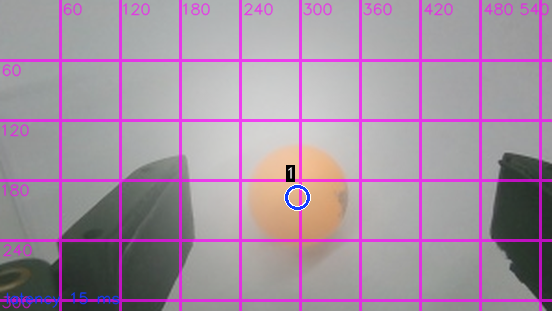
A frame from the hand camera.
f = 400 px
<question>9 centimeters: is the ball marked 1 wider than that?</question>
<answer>no</answer>
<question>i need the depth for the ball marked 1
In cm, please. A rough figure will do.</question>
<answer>The depth is 14 centimeters.</answer>
